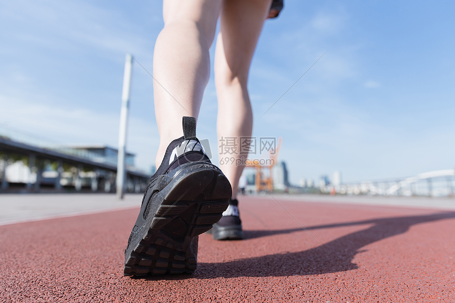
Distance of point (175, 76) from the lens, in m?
Point (175, 76) sits about 0.55 m away.
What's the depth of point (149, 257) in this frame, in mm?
The depth is 539 mm.
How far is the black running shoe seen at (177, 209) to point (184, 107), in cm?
Roughly 15 cm in a straight line.
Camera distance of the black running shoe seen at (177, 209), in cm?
The depth is 53 cm.
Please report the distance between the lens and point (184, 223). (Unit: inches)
21 in from the camera.
